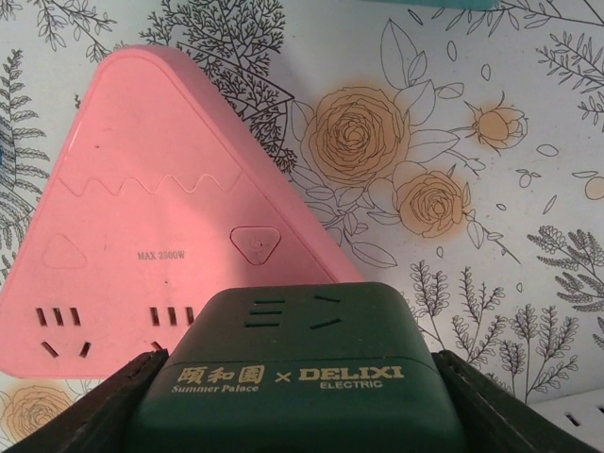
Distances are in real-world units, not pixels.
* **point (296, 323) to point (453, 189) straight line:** 10.5 centimeters
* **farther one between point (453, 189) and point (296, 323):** Point (453, 189)
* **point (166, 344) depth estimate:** 14.1 centimeters
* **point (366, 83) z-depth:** 15.9 centimeters
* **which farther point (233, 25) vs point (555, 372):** Point (555, 372)
